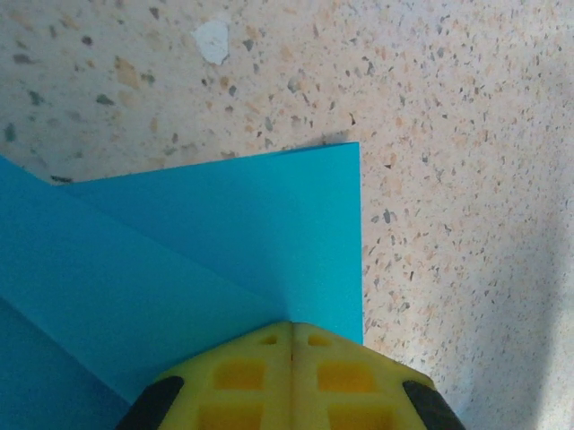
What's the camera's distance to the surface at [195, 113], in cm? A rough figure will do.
7cm
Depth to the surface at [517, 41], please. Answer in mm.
148mm
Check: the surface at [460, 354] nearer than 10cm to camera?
nope
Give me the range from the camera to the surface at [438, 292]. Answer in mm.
142mm
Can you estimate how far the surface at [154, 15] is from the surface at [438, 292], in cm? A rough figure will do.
13cm
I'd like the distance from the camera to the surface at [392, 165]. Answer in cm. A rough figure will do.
11cm
